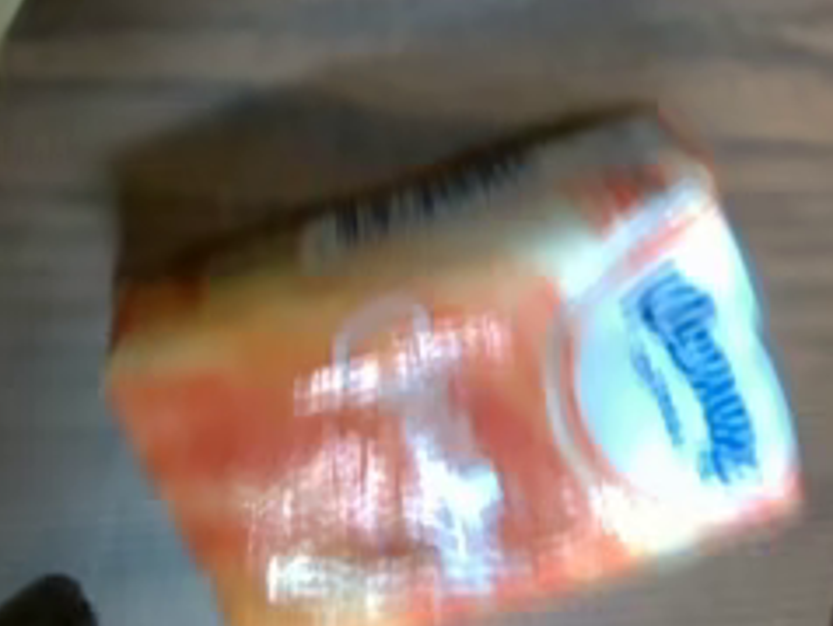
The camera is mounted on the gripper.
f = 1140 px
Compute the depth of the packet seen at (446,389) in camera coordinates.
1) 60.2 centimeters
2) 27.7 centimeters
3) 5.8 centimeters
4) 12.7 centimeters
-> 4) 12.7 centimeters
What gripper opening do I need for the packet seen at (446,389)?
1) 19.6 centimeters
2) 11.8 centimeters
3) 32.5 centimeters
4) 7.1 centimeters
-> 4) 7.1 centimeters
